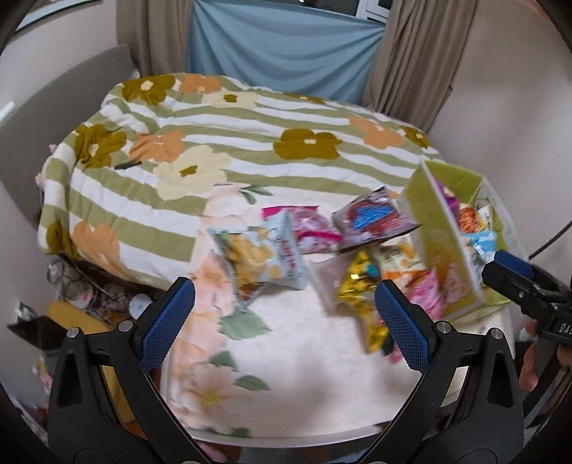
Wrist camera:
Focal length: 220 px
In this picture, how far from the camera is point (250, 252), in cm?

25.9cm

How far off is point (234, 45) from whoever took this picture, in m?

1.089m

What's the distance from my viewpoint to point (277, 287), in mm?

307mm

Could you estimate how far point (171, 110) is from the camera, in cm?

86.4cm

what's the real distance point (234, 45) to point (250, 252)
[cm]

147.3cm

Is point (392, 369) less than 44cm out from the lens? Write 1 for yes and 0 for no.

1

